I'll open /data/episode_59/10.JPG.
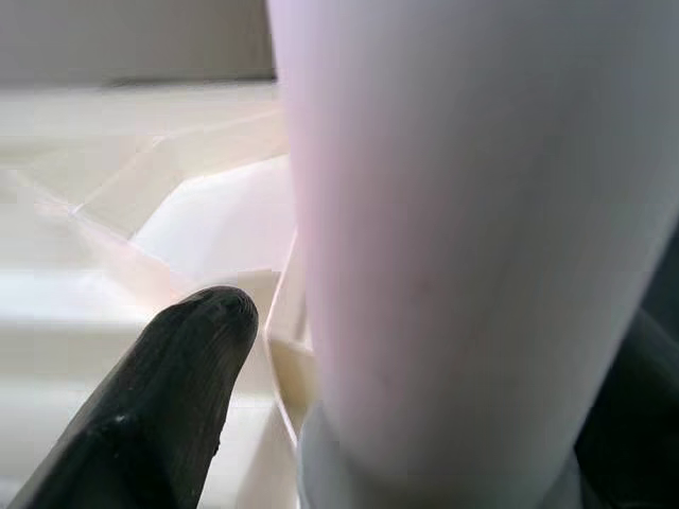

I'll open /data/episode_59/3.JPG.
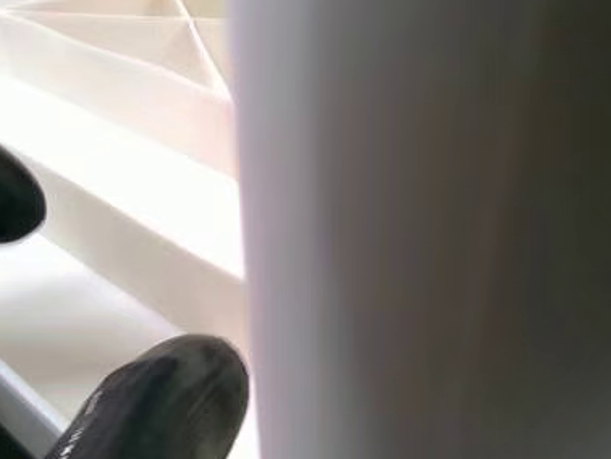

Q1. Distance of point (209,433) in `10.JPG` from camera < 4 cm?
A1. No.

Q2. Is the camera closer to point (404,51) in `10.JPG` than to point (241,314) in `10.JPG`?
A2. Yes.

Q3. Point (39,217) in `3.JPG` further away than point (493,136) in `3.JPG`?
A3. Yes.

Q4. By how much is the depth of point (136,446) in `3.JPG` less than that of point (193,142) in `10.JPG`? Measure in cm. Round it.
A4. 20 cm.

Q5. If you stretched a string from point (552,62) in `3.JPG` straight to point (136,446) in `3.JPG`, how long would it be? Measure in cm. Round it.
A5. 7 cm.

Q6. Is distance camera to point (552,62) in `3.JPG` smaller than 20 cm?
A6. Yes.

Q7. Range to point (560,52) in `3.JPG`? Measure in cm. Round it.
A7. 8 cm.

